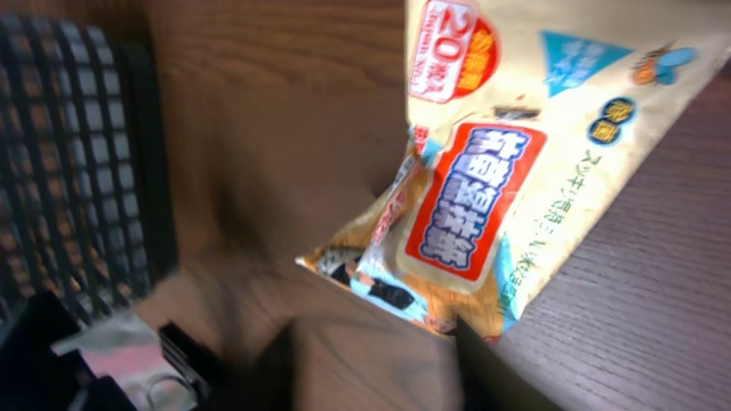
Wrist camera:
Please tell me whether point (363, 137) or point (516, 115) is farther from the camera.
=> point (363, 137)
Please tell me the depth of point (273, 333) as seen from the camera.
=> 40.5 cm
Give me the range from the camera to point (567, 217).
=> 17.1 cm
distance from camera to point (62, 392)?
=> 30.5 cm
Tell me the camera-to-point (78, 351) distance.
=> 34.0 cm
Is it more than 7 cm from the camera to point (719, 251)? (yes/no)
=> yes
